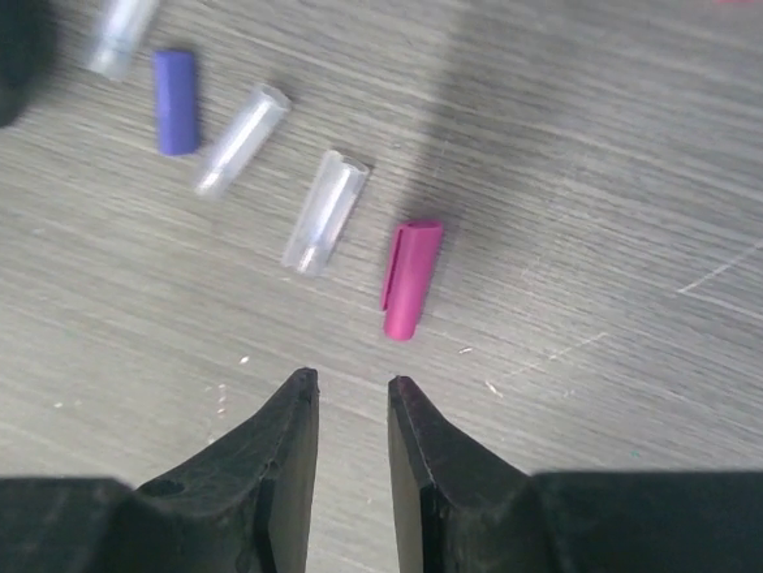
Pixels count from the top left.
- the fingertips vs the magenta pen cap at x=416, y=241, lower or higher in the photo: lower
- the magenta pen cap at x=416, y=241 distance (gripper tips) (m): 0.05
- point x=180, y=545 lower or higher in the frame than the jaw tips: lower
